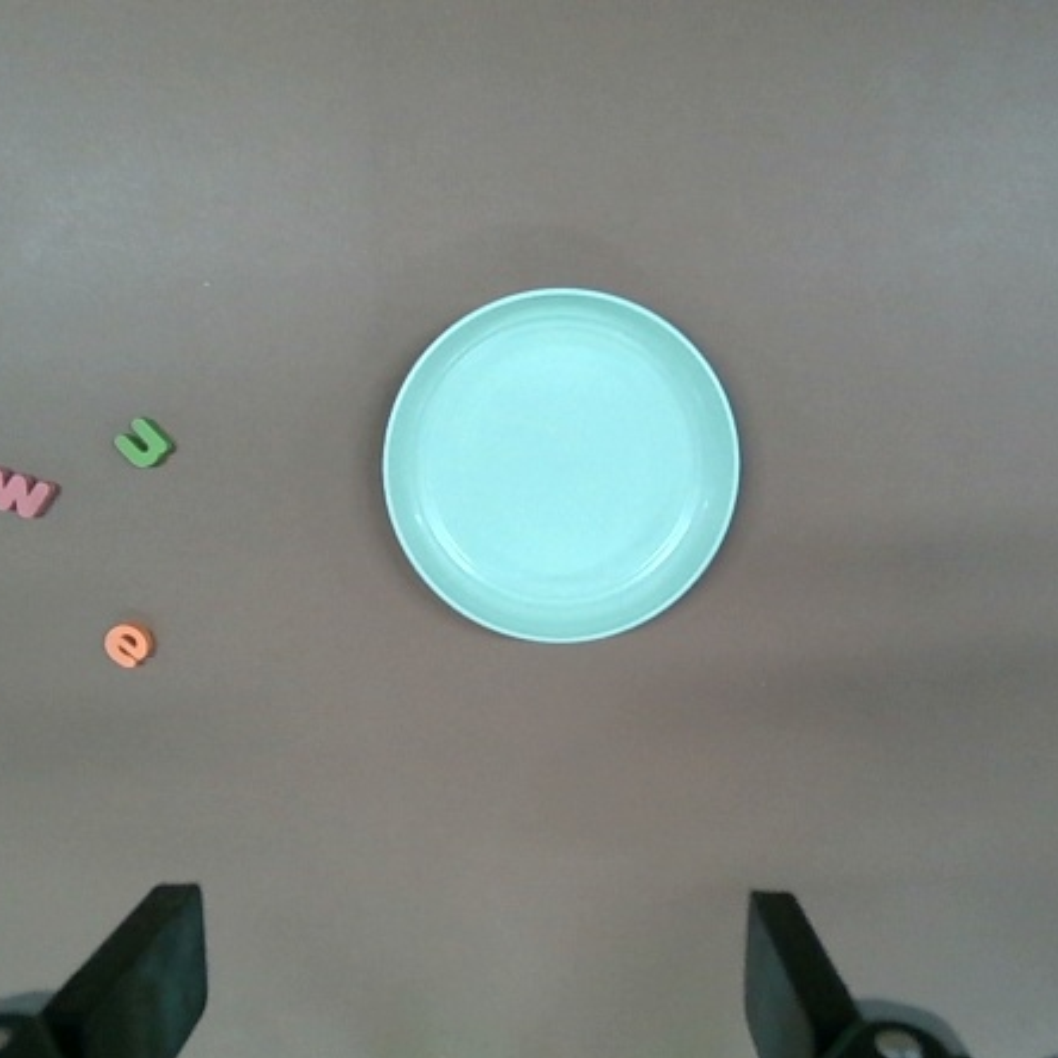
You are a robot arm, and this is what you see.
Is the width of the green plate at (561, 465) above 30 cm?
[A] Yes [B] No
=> B
